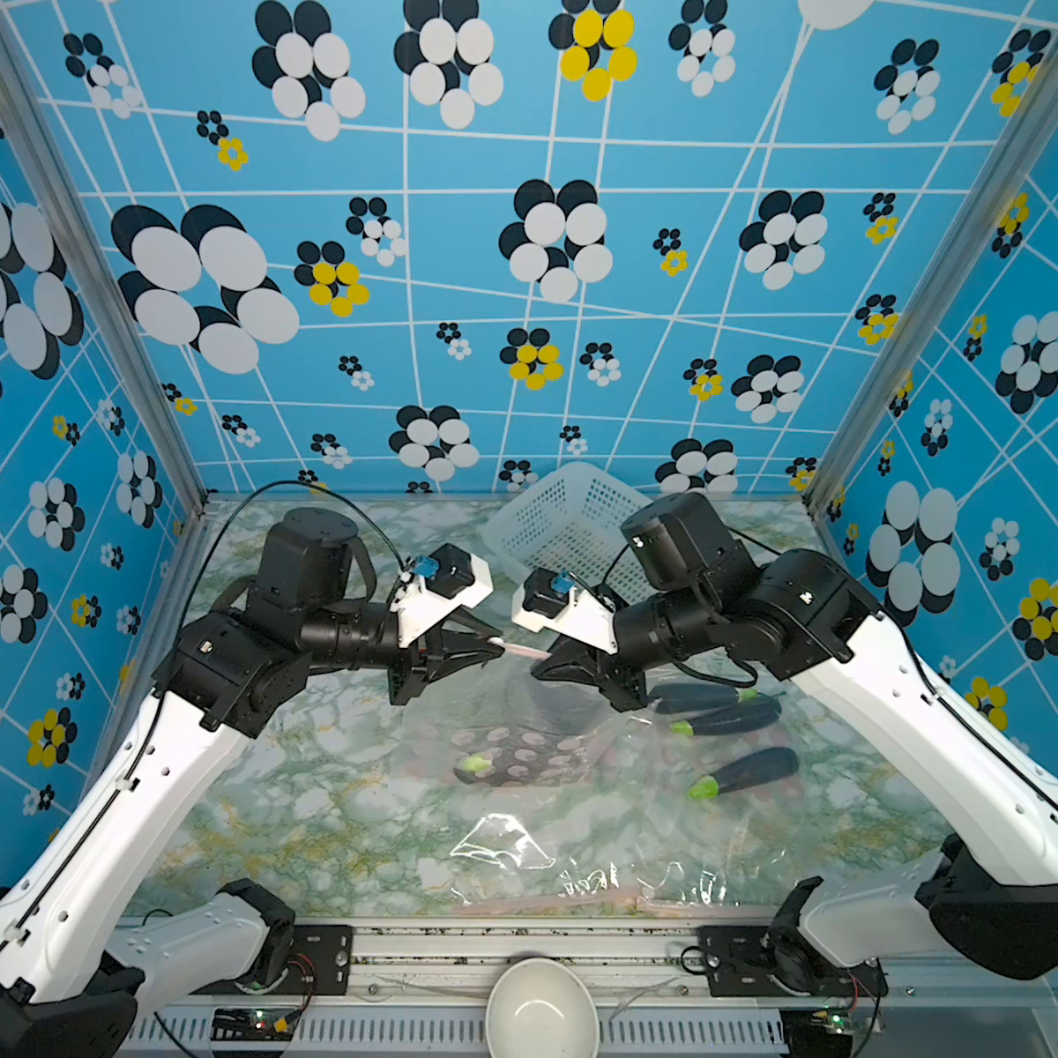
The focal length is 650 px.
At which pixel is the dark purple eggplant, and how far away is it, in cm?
(743, 719), 91.4 cm
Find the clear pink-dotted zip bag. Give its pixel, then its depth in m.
(768, 815), 0.861 m
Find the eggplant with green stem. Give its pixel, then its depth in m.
(771, 763), 0.889 m
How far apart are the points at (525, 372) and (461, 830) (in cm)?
71.1
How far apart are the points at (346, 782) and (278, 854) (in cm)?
12.1
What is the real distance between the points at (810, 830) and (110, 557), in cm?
107.1
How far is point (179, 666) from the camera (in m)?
0.447
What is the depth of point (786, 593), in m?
0.440
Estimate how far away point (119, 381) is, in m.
1.017
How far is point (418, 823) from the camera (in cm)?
85.9
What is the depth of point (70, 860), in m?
0.394
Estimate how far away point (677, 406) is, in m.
1.123
